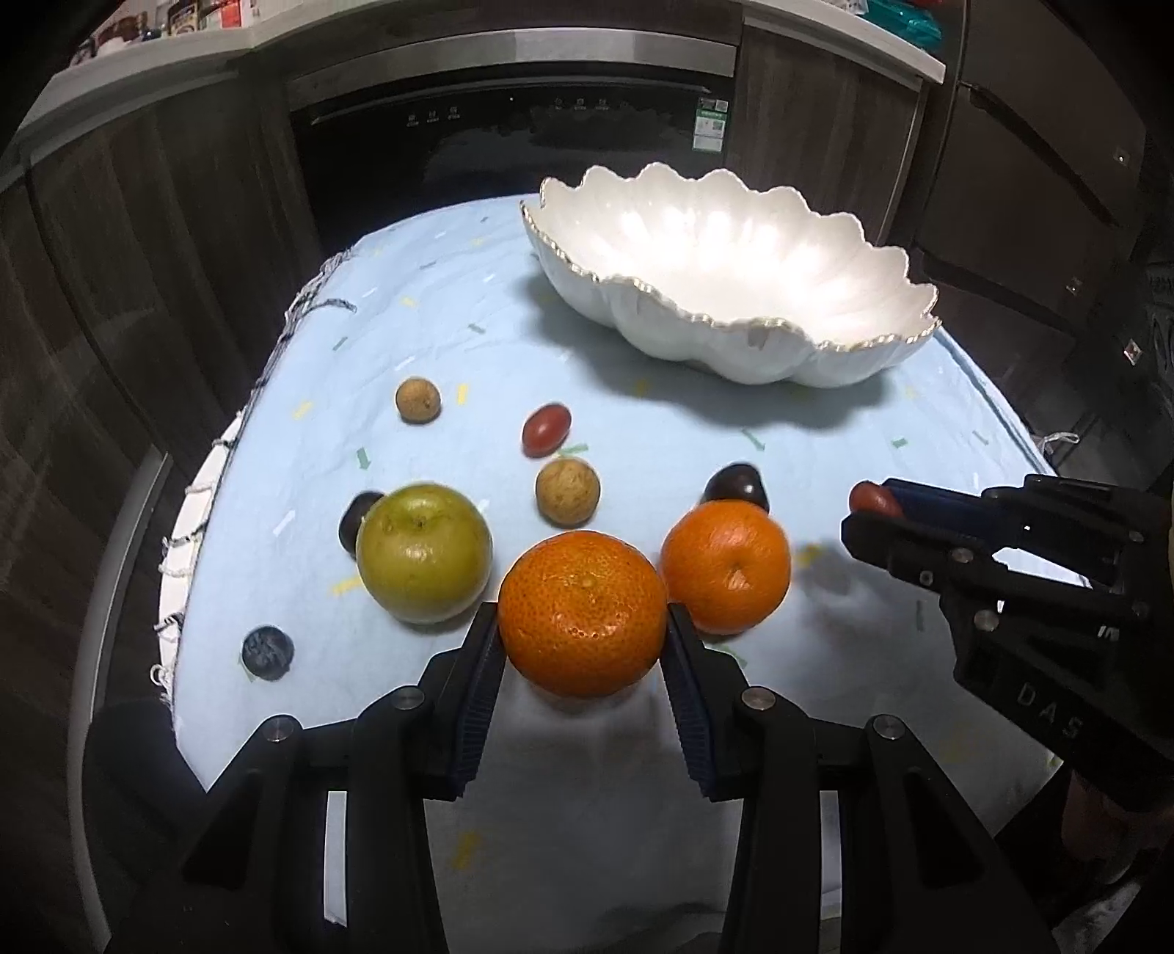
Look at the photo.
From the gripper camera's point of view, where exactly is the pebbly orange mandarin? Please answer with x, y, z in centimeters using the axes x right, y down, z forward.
(0.1, 2.5, 9.9)

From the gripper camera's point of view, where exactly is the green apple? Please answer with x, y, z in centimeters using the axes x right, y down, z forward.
(-4.8, 1.6, 13.2)

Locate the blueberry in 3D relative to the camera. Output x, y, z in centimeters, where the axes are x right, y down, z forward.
(-11.9, 5.7, 13.5)

